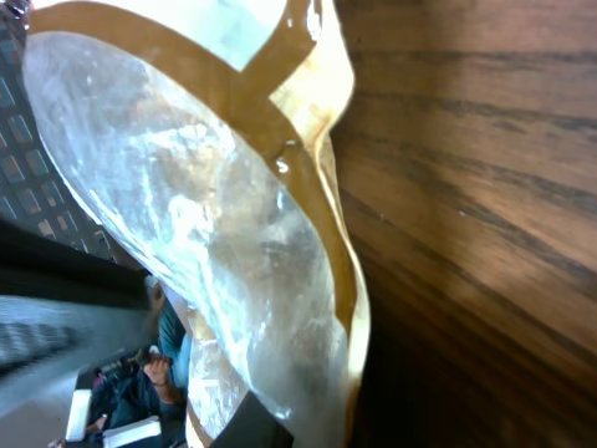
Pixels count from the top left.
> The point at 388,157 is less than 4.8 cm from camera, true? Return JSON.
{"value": false}
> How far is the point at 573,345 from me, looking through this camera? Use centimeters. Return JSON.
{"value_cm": 4.9}
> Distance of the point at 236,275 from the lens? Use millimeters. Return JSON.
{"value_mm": 80}
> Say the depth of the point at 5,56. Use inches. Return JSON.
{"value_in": 16.4}
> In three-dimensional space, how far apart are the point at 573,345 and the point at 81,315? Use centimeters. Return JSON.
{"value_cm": 10.7}
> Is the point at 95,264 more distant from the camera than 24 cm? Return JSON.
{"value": false}
